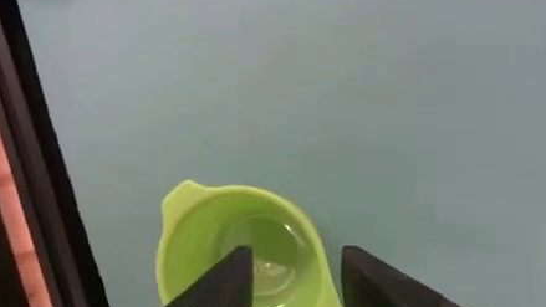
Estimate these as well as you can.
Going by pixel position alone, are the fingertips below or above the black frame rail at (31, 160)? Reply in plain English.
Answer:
In the camera image, the fingertips are below the black frame rail at (31, 160).
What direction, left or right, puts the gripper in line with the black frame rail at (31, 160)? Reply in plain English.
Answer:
Left, that's it.
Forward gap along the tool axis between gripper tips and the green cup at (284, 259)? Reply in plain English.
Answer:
About 5.4 cm, forward only.
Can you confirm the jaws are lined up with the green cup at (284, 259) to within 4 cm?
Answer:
yes
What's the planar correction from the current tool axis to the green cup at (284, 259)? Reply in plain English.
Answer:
Move 0.1 cm left and 2.9 cm down.
